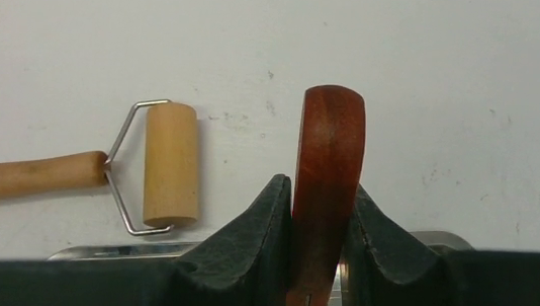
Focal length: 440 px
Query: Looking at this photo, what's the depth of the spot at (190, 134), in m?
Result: 0.365 meters
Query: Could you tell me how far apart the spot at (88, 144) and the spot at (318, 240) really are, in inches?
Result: 13.0 inches
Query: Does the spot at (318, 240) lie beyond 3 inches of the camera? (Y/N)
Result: Y
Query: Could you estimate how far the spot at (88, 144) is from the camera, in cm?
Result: 39.7 centimeters
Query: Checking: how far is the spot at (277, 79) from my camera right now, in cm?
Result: 40.9 centimeters
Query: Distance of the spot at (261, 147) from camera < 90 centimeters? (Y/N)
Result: Y
